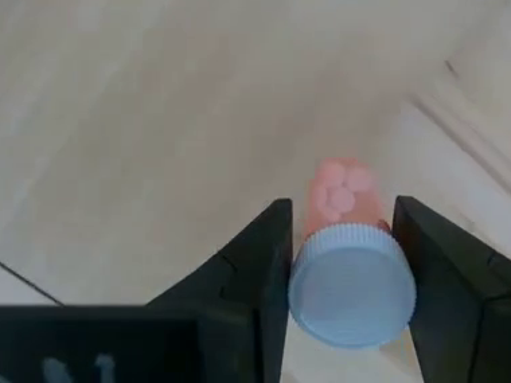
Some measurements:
Seen from the camera, the white cap located at 351,290 lies at a depth of 0.08m.
